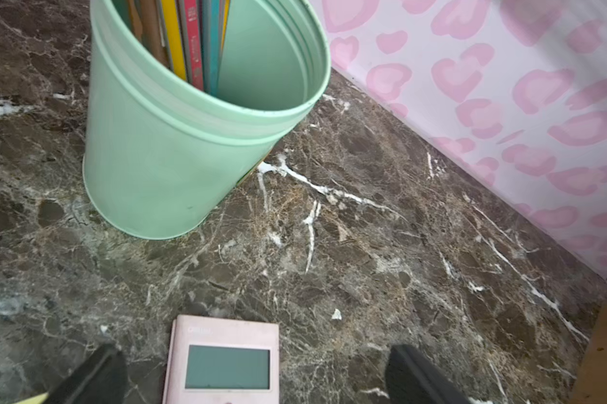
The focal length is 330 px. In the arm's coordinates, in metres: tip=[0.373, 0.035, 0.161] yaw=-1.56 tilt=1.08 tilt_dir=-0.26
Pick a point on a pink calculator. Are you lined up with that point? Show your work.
Pink calculator: at (227, 369)
Going straight down, the gripper lands at: (152, 376)
Gap right in the image ≈ 0.044 m
Gap up in the image ≈ 0.004 m
Image right, in the arm's axes = (cos(yaw), sin(yaw)) = (cos(-1.56), sin(-1.56)) = (0.011, -1.000)
Image up, in the arm's axes = (-sin(yaw), cos(yaw)) = (1.000, 0.011)
Move = gap right × image right + gap up × image up = 0.044 × (0.011, -1.000) + 0.004 × (1.000, 0.011) = (0.004, -0.044) m
New position = tip + move = (0.373, 0.035) + (0.004, -0.044) = (0.377, -0.009) m
Length of the move = √(0.004² + (-0.044)²) = 0.044 m
Lined up (within 0.02 m)? 0.044 ≥ 0.02, so no
